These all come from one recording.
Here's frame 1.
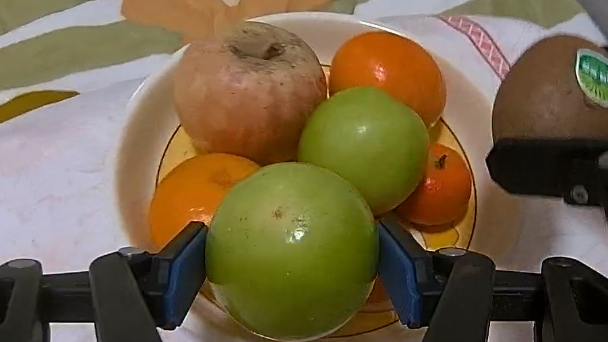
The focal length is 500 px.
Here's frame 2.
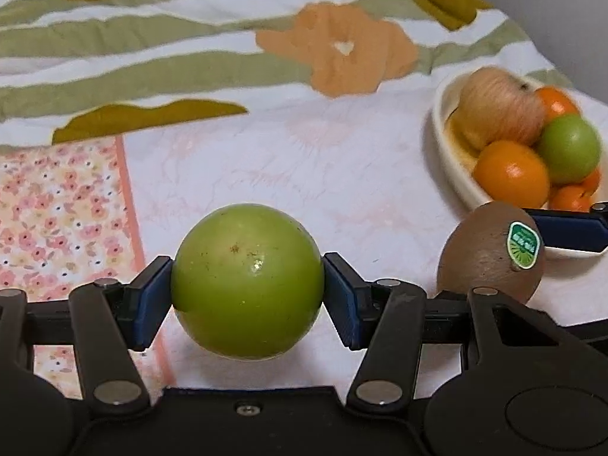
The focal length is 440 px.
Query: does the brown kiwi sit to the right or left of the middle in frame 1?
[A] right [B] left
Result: [A]
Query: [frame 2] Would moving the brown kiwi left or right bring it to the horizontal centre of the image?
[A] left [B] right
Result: [A]
